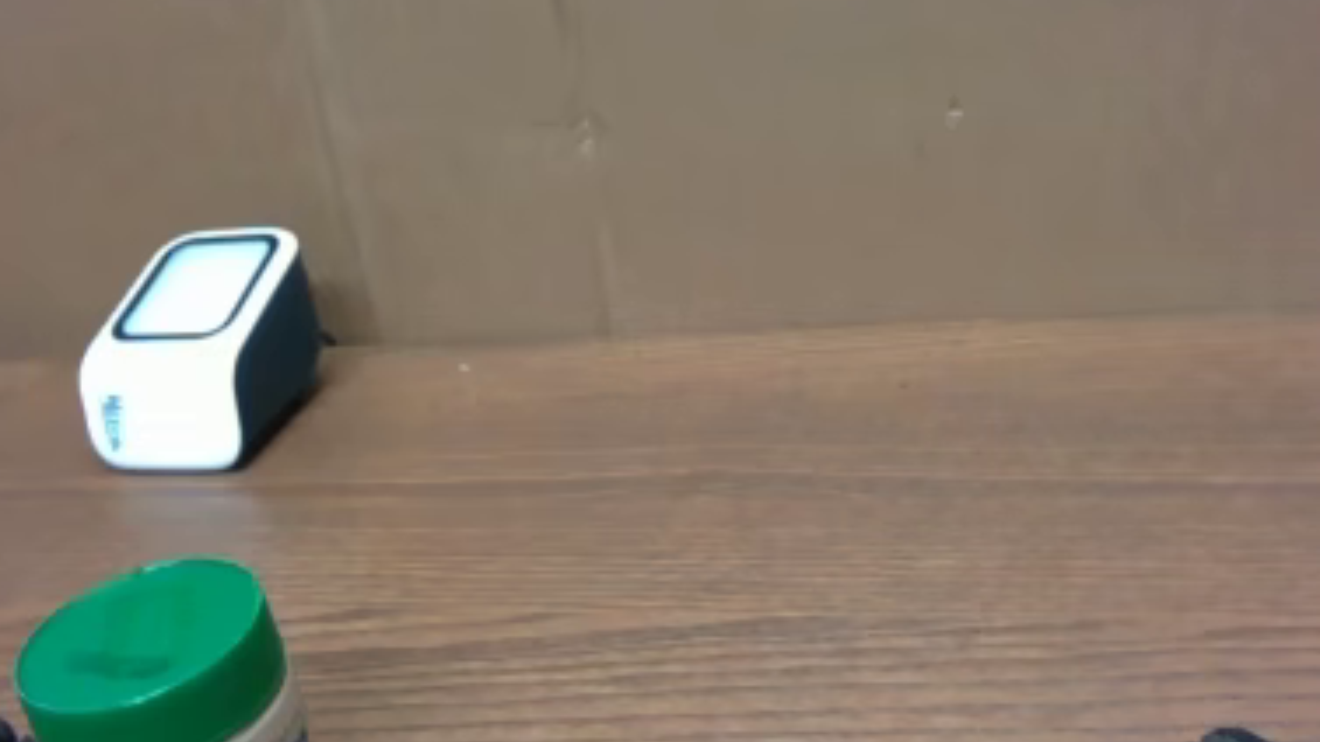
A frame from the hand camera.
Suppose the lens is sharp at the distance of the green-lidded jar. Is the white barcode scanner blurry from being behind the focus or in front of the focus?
behind the focus

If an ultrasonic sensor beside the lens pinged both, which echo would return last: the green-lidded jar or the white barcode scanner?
the white barcode scanner

